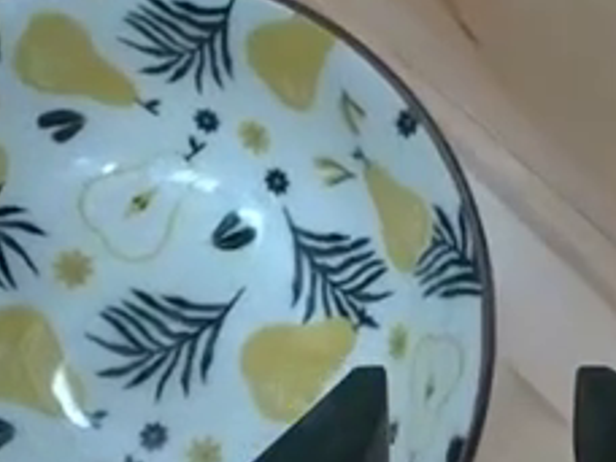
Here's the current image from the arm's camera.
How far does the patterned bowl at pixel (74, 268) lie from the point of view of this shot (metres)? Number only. 0.177
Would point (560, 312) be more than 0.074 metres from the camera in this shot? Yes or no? Yes
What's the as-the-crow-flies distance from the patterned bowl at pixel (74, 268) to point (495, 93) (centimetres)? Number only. 9.7
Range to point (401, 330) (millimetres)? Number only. 154
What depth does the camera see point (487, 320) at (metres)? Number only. 0.130
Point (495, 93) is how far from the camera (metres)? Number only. 0.194
